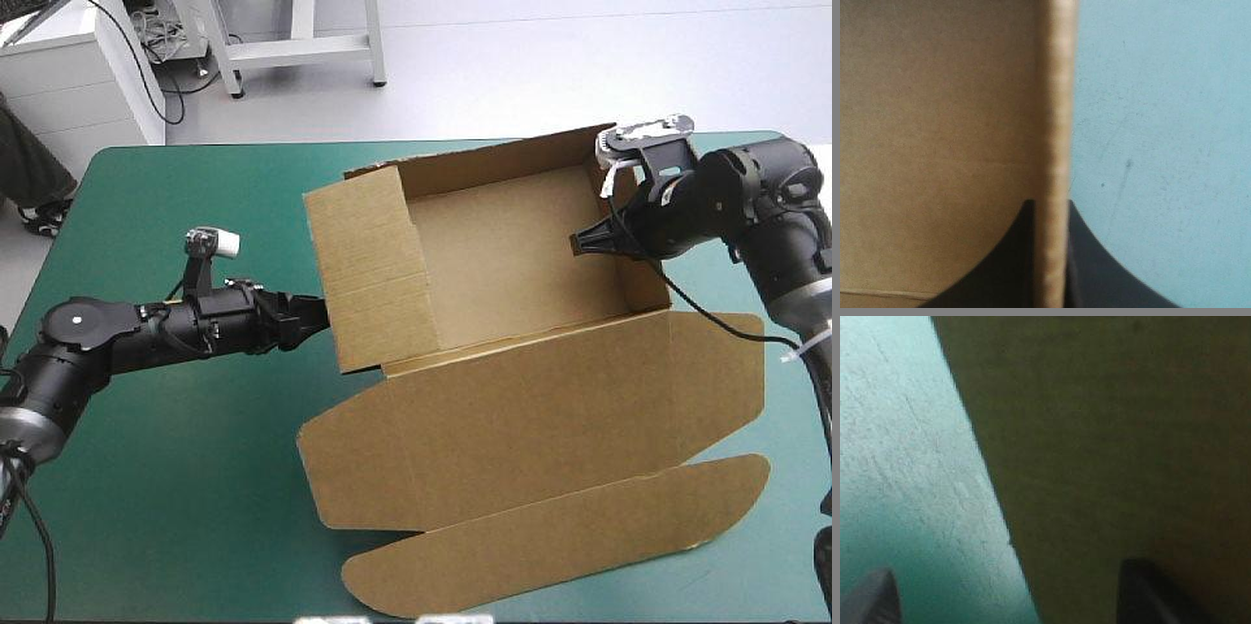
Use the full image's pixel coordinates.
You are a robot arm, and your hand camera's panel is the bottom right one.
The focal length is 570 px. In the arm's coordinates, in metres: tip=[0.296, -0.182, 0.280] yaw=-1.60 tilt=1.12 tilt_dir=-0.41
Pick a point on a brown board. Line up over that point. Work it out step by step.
Brown board: pixel (1133, 402)
Where the gripper would land: (1009, 605)
Offset right in the picture ~ -0.005 m (measured in the arm's xy plane; from this camera angle, the point appears right of the landing spot)
Offset up in the picture ~ 0.022 m
Picture right, in the arm's axes = (cos(yaw), sin(yaw)) = (cos(-1.60), sin(-1.60)) = (-0.029, -1.000)
Picture up, in the arm's axes = (-sin(yaw), cos(yaw)) = (1.000, -0.029)
Move = offset right * picture right + offset up * picture up = -0.005 * (-0.029, -1.000) + 0.022 * (1.000, -0.029) = (0.022, 0.004) m
Target = tip + move = (0.296, -0.182) + (0.022, 0.004) = (0.318, -0.178) m
Length of the move = sqrt(0.022**2 + 0.004**2) = 0.022 m
Lined up to begin with (within 0.02 m)? 0.022 >= 0.02, so no
